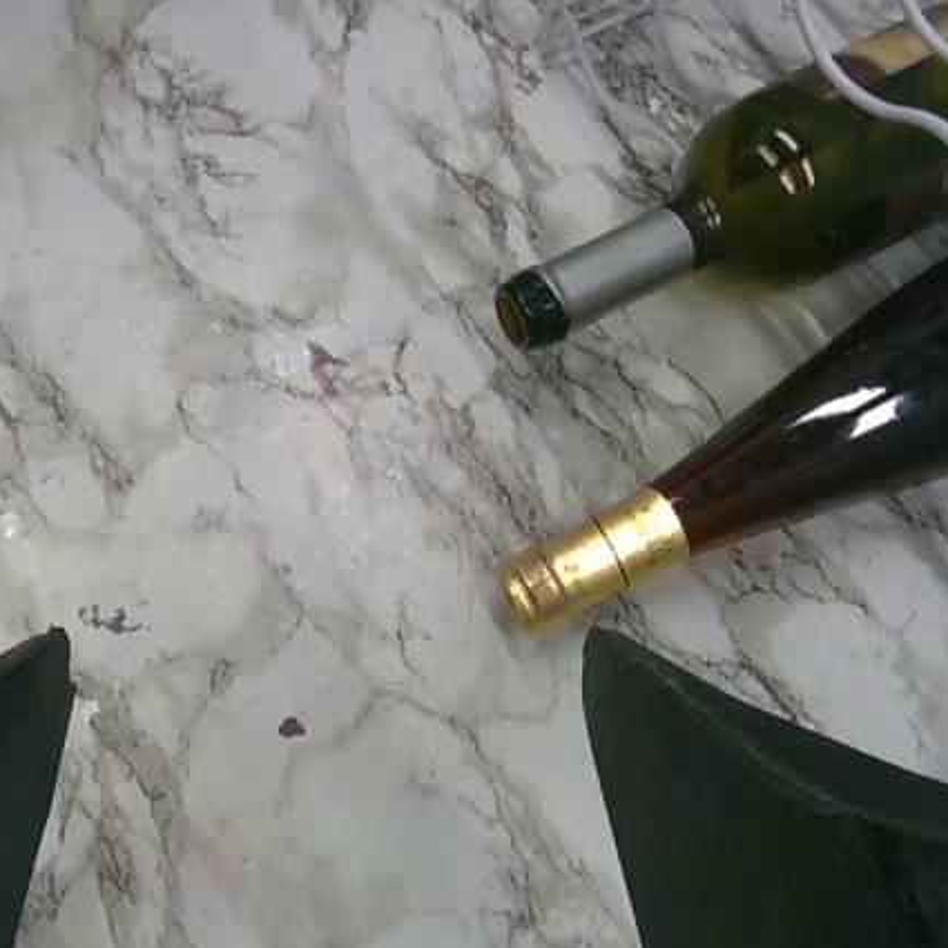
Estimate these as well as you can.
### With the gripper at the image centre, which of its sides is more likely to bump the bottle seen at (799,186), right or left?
Right.

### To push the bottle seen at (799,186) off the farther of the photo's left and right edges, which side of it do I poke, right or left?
Right.

